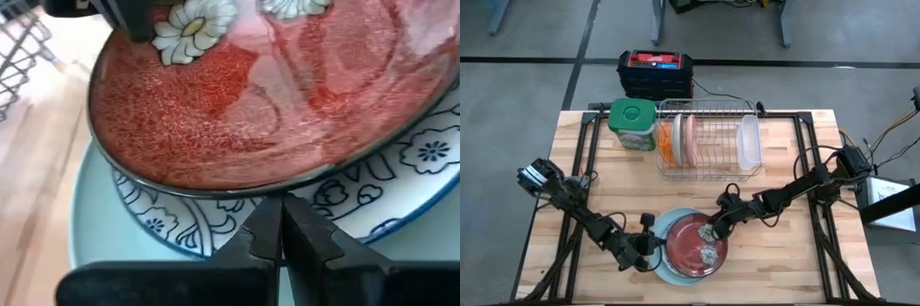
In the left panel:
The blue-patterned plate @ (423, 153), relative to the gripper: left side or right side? Right.
